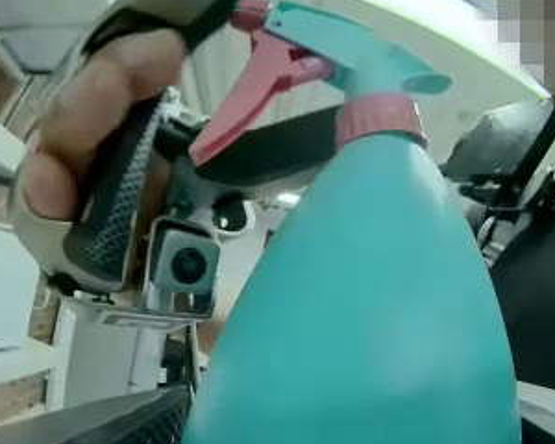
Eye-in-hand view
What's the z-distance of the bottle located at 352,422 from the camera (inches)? The bottle located at 352,422 sits about 2.0 in away.
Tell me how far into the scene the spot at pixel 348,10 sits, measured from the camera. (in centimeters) 124.9 cm.
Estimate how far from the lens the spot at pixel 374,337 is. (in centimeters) Its depth is about 5.9 cm.
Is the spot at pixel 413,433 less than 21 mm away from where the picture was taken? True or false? False
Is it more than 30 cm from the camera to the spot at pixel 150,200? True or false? False
